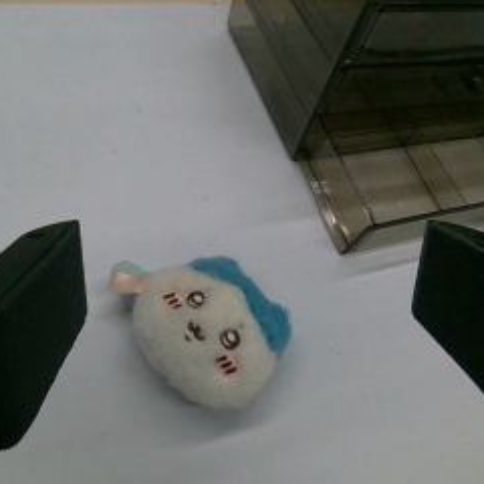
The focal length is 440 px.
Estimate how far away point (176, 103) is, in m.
0.275
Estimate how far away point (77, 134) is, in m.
0.247
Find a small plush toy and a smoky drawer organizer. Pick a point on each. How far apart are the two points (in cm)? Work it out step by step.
Small plush toy: pixel (210, 327), depth ≈ 16.8 cm
Smoky drawer organizer: pixel (428, 95), depth ≈ 25.0 cm
Offset across the image ≈ 17.0 cm
Depth offset = 25.0 − 16.8 = 8.2 cm
Straight-line distance = √(offset across the image² + depth offset²) = √(17.0² + 8.2²) = 18.9 cm
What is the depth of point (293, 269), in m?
0.229
